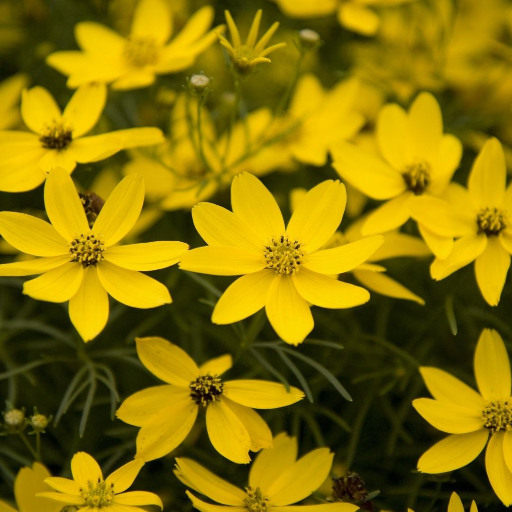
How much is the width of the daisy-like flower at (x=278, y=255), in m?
0.041 m

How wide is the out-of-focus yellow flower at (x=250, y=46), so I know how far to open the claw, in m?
0.016 m

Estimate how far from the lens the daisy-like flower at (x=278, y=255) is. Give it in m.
0.243 m

